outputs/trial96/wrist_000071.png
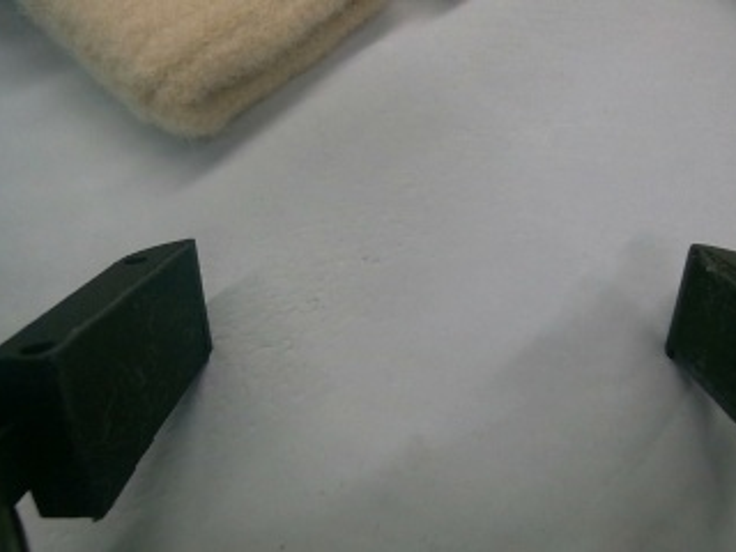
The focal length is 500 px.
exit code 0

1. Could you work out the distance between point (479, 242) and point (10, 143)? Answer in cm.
11.3 centimeters
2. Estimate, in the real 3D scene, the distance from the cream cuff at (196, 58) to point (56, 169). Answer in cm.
4.4 centimeters
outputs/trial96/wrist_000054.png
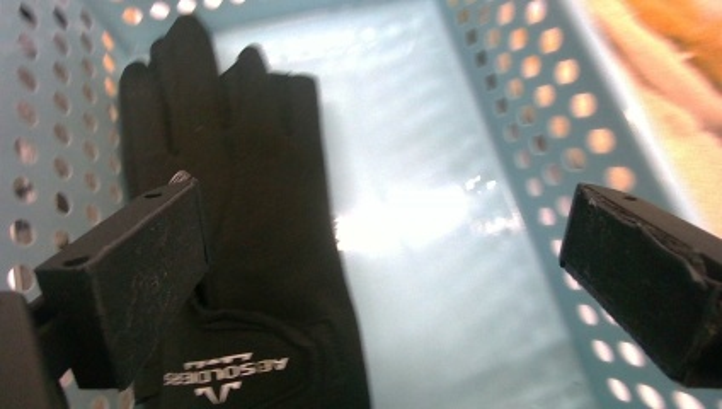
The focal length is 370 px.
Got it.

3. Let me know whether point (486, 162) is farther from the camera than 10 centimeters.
Yes
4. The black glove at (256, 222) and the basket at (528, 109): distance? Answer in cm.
13.2 centimeters
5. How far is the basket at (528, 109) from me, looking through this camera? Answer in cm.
16.9 centimeters
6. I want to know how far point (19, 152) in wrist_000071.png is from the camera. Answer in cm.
12.3 centimeters
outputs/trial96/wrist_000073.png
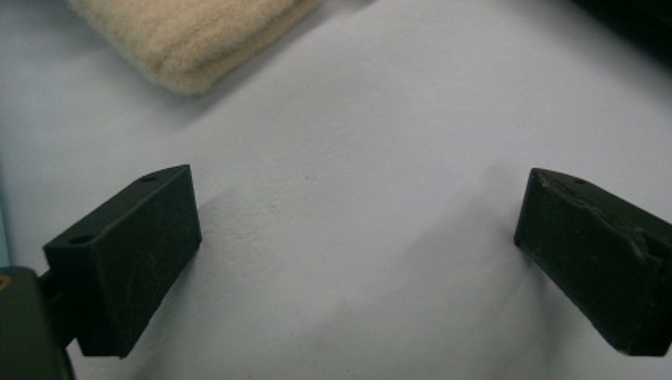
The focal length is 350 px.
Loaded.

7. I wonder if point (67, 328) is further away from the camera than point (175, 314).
No
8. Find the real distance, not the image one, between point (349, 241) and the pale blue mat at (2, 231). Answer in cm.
9.8 centimeters
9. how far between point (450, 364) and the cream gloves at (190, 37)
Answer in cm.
11.7 centimeters
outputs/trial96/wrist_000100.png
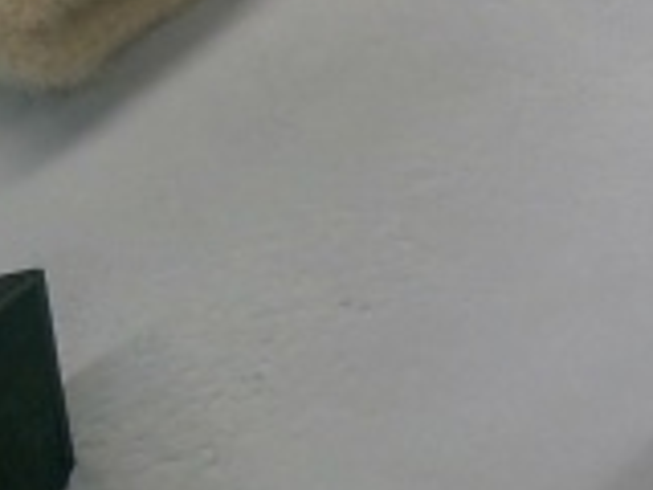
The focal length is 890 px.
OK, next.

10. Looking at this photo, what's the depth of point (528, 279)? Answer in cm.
10.7 centimeters
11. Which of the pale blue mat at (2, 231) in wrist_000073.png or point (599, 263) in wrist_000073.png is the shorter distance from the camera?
Point (599, 263) in wrist_000073.png
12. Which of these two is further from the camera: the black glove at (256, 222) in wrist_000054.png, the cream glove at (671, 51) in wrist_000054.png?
The cream glove
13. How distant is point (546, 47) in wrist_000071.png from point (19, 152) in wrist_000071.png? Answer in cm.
13.4 centimeters
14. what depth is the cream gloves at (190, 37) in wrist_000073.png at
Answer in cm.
10.2 centimeters
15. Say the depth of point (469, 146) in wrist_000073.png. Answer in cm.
11.3 centimeters
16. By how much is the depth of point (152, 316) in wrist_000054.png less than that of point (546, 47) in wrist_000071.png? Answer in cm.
6.3 centimeters
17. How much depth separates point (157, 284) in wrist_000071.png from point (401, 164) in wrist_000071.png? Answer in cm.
3.9 centimeters
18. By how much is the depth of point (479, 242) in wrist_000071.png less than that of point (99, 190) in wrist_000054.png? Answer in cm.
5.8 centimeters
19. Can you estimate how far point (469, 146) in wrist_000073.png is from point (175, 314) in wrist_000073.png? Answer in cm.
10.1 centimeters
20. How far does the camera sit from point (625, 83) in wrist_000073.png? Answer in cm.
12.7 centimeters
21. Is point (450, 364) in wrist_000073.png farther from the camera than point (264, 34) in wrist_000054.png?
No
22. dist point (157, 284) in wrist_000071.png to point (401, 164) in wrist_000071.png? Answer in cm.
6.2 centimeters
